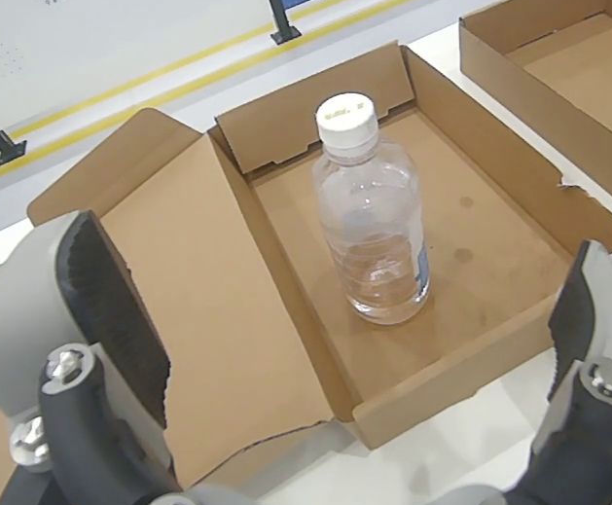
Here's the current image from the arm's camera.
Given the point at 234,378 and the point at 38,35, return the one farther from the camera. point at 38,35
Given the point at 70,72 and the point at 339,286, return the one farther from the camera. point at 70,72
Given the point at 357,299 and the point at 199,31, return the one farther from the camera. point at 199,31
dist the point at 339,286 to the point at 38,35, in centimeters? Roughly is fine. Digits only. 230
